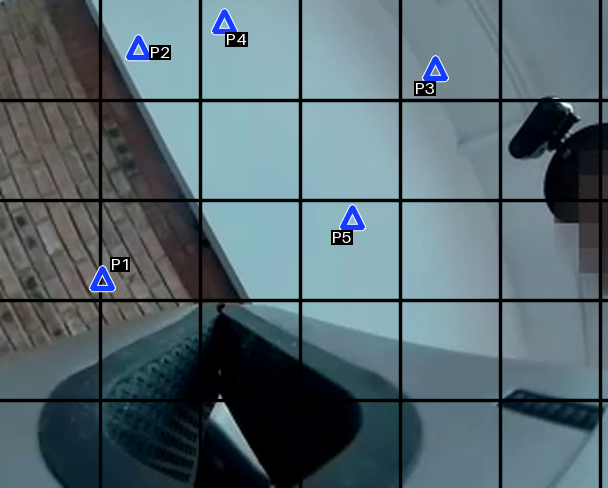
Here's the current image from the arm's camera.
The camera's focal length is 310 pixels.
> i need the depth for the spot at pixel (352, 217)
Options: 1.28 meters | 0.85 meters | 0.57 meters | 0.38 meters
1.28 meters
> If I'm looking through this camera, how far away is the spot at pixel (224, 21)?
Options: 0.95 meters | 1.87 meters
0.95 meters
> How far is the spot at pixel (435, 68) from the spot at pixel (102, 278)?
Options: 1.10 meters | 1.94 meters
1.94 meters
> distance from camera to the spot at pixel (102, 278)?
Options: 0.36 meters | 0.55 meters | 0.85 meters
0.85 meters
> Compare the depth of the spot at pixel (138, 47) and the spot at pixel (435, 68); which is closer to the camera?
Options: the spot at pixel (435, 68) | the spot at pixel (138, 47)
the spot at pixel (138, 47)
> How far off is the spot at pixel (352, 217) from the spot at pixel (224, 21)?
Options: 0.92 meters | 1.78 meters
0.92 meters
